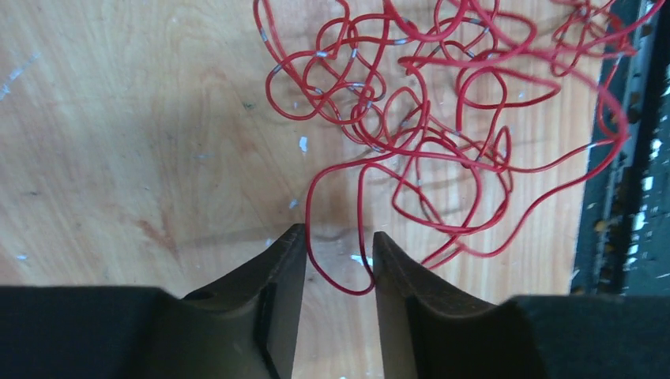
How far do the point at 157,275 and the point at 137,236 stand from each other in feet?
0.066

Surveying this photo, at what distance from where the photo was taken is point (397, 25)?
0.129m

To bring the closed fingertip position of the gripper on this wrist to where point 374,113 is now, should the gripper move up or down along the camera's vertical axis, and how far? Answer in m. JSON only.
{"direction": "up", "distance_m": 0.051}

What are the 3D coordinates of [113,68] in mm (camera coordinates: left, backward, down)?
(79, -117, -43)

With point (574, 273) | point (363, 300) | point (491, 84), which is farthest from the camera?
point (574, 273)

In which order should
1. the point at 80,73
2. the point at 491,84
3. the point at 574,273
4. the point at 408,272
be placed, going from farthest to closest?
the point at 574,273, the point at 491,84, the point at 80,73, the point at 408,272

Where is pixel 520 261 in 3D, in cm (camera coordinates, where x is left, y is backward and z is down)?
(-9.7, -18.4, 3.7)

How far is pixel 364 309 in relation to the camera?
0.575 ft

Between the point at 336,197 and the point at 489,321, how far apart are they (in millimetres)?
112

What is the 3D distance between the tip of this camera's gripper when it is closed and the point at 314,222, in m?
0.013

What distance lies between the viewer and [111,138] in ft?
0.410

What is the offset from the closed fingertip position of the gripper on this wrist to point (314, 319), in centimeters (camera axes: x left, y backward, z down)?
(1.3, -2.2, 4.5)

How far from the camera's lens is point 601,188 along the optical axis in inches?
7.59

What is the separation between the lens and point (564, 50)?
0.479 ft

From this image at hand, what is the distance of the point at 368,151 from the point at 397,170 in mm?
16

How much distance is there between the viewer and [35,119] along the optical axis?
11.8 cm

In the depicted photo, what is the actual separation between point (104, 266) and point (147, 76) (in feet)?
0.266

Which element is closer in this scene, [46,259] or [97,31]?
[97,31]

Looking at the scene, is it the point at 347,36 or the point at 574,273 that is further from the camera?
the point at 574,273

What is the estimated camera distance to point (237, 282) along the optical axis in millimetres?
85

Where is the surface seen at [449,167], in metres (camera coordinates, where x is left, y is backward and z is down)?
(-0.050, -0.156, -0.011)

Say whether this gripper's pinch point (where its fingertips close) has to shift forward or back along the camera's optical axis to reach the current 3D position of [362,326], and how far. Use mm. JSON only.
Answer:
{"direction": "forward", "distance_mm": 29}

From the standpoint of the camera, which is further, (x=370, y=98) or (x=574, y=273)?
(x=574, y=273)

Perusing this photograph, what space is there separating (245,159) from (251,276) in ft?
0.202

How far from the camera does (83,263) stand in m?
0.139

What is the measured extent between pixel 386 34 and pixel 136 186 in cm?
11.4

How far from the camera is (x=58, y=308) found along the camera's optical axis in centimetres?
3.3
